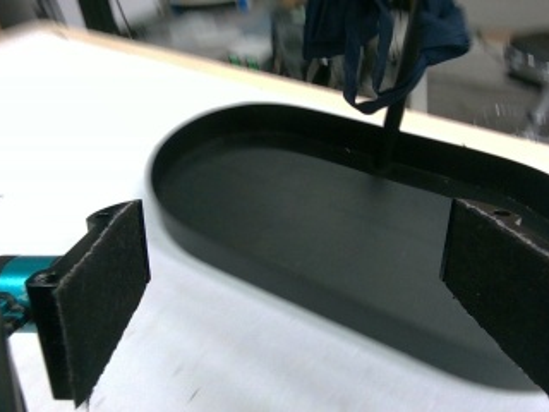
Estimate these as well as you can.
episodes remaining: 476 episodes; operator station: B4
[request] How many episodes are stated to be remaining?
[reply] There are 476 episodes remaining.
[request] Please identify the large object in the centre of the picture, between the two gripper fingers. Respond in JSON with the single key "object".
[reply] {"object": "black oval tray"}
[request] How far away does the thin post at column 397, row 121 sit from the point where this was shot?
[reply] About 26.7 cm.
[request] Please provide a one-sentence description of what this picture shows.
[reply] A black oval tray rests on a white tabletop between two dark gripper fingers, with dark blue fabric hanging near a thin black post at its far side.
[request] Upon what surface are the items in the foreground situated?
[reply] A white tabletop
